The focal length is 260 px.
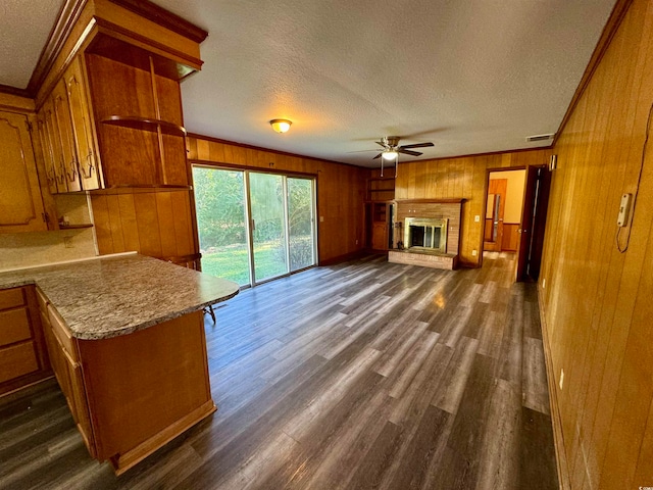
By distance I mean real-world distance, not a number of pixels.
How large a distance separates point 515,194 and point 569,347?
23.1ft

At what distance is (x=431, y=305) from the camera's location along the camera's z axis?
12.2 feet

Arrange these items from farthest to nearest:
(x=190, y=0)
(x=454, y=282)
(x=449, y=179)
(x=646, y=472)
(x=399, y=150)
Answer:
1. (x=449, y=179)
2. (x=454, y=282)
3. (x=399, y=150)
4. (x=190, y=0)
5. (x=646, y=472)

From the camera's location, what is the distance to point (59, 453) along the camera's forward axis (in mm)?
1588

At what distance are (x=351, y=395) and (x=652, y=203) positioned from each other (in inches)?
76.7

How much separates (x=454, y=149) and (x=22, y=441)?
618 centimetres

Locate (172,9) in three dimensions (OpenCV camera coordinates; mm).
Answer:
(-789, -1208, 1342)

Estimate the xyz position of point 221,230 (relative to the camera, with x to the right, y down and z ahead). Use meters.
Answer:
(-1.67, -0.24, 4.18)

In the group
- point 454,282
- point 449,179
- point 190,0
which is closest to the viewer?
point 190,0

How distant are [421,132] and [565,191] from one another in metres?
1.80

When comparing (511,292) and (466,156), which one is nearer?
(511,292)

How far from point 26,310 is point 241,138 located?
119 inches

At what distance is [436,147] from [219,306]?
4.48 m

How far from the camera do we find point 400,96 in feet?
7.93

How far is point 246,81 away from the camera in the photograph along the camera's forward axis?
83.0 inches

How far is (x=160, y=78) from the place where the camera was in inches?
63.4

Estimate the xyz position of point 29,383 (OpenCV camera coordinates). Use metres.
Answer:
(-2.46, 1.14, 2.16)

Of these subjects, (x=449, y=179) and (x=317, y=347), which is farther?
(x=449, y=179)

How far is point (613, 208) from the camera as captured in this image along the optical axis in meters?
1.18

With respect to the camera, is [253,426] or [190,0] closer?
[190,0]

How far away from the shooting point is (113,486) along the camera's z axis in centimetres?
139

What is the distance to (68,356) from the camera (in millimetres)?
1408

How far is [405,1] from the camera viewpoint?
129 centimetres
